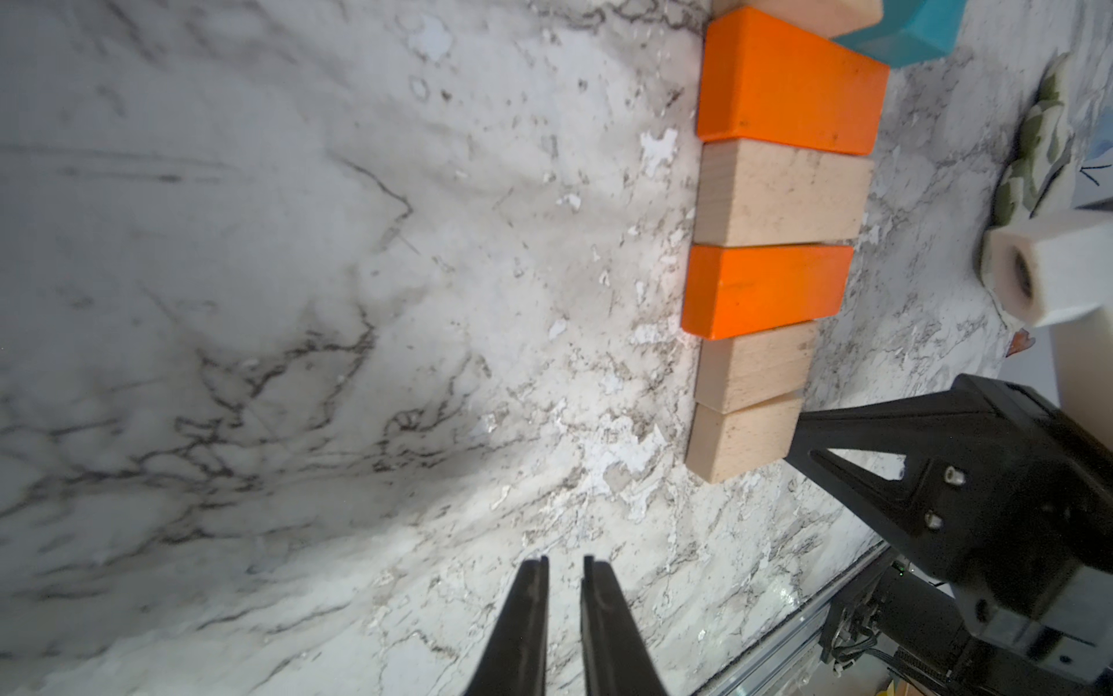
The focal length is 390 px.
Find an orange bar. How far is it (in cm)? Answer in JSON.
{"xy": [755, 288], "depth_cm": 13.9}
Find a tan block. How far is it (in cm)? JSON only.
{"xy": [778, 194], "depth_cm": 13.2}
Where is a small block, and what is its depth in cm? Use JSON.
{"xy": [739, 441], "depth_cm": 15.8}
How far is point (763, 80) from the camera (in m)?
0.114
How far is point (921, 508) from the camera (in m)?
0.163
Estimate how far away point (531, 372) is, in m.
0.114
